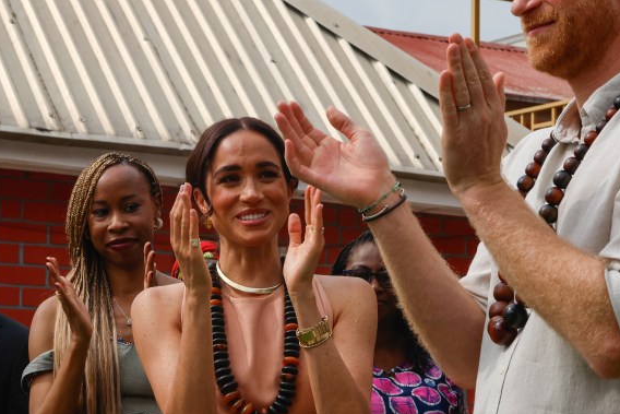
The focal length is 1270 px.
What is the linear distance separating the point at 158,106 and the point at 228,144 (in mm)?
3173

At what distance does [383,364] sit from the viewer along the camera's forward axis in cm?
482

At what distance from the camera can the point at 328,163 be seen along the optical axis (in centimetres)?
271

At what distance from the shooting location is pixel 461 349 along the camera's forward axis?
8.22ft

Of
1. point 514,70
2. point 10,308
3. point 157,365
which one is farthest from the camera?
point 514,70

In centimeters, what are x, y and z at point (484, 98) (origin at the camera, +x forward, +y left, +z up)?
(225, -31, 19)

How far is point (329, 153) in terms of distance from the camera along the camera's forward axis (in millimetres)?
2734

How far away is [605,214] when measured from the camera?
2.21 metres

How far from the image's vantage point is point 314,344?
3420mm

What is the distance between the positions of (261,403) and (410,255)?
3.99 feet

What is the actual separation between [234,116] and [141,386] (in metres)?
3.19

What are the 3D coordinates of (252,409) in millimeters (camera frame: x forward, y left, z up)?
(3548, 160, -564)

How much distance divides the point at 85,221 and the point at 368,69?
402 cm

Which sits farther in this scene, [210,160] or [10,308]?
[10,308]

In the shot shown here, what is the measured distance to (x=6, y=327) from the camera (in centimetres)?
503

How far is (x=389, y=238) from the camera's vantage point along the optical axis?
2518 mm

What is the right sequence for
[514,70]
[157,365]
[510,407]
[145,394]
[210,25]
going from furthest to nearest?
[514,70] → [210,25] → [145,394] → [157,365] → [510,407]

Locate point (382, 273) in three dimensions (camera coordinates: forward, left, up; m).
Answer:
(5.01, -0.29, -0.26)

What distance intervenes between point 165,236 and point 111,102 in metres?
0.80

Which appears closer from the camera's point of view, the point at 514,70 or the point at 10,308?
the point at 10,308

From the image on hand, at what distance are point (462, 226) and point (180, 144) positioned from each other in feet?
7.26

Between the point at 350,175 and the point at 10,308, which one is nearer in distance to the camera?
the point at 350,175

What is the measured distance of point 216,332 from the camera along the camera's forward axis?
12.2 ft
